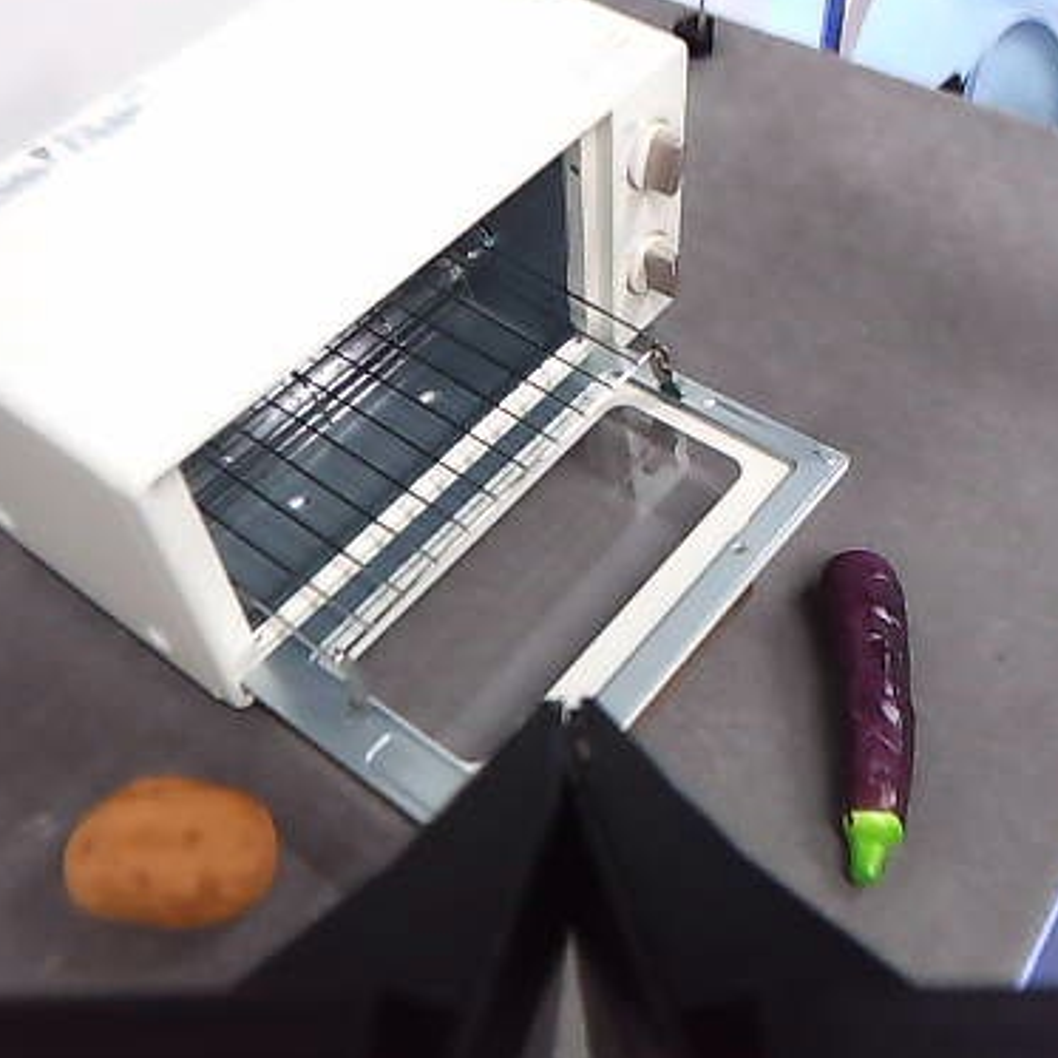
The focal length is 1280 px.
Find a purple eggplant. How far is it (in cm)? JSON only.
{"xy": [866, 704], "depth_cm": 60.5}
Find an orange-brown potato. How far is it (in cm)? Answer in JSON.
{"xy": [171, 855], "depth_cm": 55.2}
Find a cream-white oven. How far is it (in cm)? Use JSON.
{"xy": [251, 253], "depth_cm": 55.2}
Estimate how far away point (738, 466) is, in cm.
68.3
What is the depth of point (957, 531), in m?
0.70
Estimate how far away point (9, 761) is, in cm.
64.2
